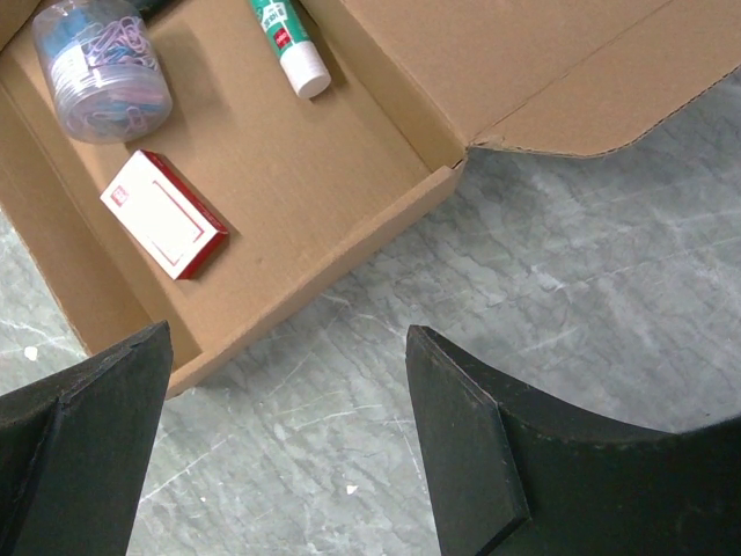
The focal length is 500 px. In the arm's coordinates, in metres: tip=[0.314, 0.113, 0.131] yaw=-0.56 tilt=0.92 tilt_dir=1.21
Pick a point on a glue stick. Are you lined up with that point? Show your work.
Glue stick: pixel (288, 41)
Where the gripper would land, going straight down: (357, 315)
Error right in the picture: about -0.030 m
Error up in the picture: about 0.140 m
Picture right, in the arm's axes = (cos(yaw), sin(yaw)) = (cos(-0.56), sin(-0.56)) = (0.847, -0.531)
Picture up, in the arm's axes = (-sin(yaw), cos(yaw)) = (0.531, 0.847)
Move = error right * picture right + error up * picture up = -0.030 * (0.847, -0.531) + 0.140 * (0.531, 0.847) = (0.049, 0.135) m
New position = tip + move = (0.314, 0.113) + (0.049, 0.135) = (0.363, 0.248) m
Length of the move = sqrt(0.049^2 + 0.135^2) = 0.144 m
Lined up (within 0.02 m)? 0.144 >= 0.02, so no
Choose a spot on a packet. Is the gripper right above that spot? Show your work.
Packet: pixel (164, 214)
Where the gripper would land, going straight down: (357, 315)
Error right in the picture: about -0.103 m
Error up in the picture: about 0.055 m
Picture right, in the arm's axes = (cos(yaw), sin(yaw)) = (cos(-0.56), sin(-0.56)) = (0.847, -0.531)
Picture up, in the arm's axes = (-sin(yaw), cos(yaw)) = (0.531, 0.847)
Move = error right * picture right + error up * picture up = -0.103 * (0.847, -0.531) + 0.055 * (0.531, 0.847) = (-0.058, 0.101) m
New position = tip + move = (0.314, 0.113) + (-0.058, 0.101) = (0.256, 0.214) m
Length of the move = sqrt((-0.058)^2 + 0.101^2) = 0.116 m
Lined up (within 0.02 m)? 0.116 >= 0.02, so no
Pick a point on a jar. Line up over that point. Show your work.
Jar: pixel (103, 70)
Where the gripper would land, going straight down: (357, 315)
Error right in the picture: about -0.118 m
Error up in the picture: about 0.123 m
Picture right, in the arm's axes = (cos(yaw), sin(yaw)) = (cos(-0.56), sin(-0.56)) = (0.847, -0.531)
Picture up, in the arm's axes = (-sin(yaw), cos(yaw)) = (0.531, 0.847)
Move = error right * picture right + error up * picture up = -0.118 * (0.847, -0.531) + 0.123 * (0.531, 0.847) = (-0.035, 0.167) m
New position = tip + move = (0.314, 0.113) + (-0.035, 0.167) = (0.279, 0.280) m
Length of the move = sqrt((-0.035)^2 + 0.167^2) = 0.171 m
Already lined up (within 0.02 m)? 0.171 >= 0.02, so no
